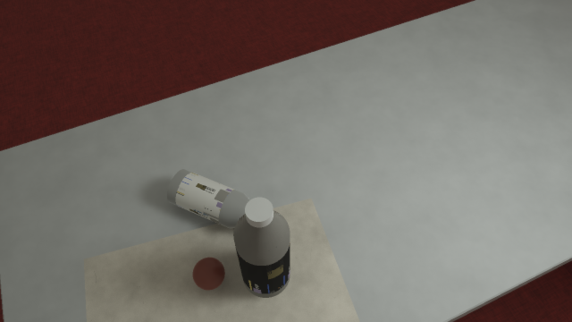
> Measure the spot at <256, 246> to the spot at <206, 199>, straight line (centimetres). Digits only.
16.6
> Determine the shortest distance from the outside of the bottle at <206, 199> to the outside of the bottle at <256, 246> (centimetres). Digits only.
2.1
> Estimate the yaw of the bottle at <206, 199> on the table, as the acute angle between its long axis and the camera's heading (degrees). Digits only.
64
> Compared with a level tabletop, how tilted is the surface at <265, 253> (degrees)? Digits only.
62
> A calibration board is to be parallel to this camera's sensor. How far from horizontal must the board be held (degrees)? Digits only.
36
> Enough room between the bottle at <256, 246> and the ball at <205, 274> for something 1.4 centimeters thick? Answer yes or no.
yes
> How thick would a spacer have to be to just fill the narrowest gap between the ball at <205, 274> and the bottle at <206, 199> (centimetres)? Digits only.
5.0
